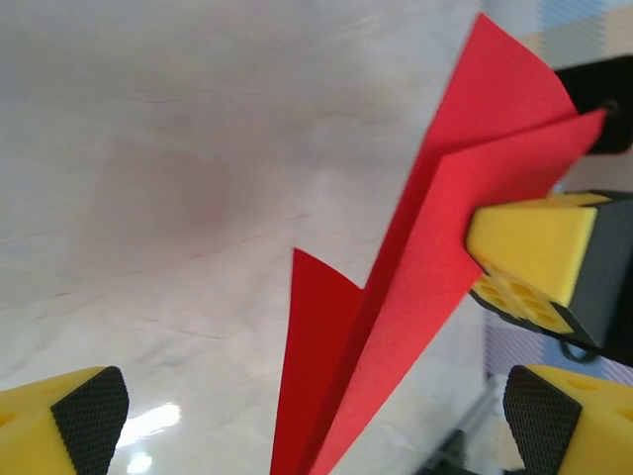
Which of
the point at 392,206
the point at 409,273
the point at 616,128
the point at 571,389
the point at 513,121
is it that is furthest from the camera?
the point at 392,206

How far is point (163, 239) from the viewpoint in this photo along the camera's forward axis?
19.5cm

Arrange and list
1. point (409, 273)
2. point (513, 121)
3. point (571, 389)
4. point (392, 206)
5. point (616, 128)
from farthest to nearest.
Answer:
1. point (392, 206)
2. point (616, 128)
3. point (513, 121)
4. point (409, 273)
5. point (571, 389)

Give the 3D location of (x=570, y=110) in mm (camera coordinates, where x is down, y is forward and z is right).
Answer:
(-52, 154, 104)

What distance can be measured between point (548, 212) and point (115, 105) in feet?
0.597

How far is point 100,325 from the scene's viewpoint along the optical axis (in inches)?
6.71

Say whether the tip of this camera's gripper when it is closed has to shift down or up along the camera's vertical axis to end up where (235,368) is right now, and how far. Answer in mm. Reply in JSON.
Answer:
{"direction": "down", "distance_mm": 42}

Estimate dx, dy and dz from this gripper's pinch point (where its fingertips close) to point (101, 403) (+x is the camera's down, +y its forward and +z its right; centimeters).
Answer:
(0.0, -0.9, -4.6)

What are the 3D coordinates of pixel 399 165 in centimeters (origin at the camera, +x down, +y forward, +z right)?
(-7.5, 40.1, 9.1)

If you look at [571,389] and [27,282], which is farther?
[27,282]

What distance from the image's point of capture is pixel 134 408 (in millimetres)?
182

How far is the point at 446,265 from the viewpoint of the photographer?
130 mm

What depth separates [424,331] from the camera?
12.7 cm

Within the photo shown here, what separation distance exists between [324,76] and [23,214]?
228mm

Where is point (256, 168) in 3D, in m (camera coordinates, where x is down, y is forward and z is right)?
(-0.044, 0.245, -0.034)

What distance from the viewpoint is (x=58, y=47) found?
15.7cm

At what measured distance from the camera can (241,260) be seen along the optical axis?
0.235 meters

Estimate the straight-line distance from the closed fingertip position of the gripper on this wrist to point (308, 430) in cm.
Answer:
2.2

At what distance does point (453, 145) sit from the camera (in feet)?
0.424

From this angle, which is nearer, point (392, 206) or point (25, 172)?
point (25, 172)

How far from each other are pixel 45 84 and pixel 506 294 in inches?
7.92

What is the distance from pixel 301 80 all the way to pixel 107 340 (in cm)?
20.9

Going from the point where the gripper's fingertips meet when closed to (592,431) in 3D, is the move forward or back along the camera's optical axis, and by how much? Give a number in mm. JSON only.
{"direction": "back", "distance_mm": 28}

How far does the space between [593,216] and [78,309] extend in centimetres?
19.7

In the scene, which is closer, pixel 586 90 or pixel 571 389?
pixel 571 389

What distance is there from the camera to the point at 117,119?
0.176 metres

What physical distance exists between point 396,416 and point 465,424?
0.815 ft
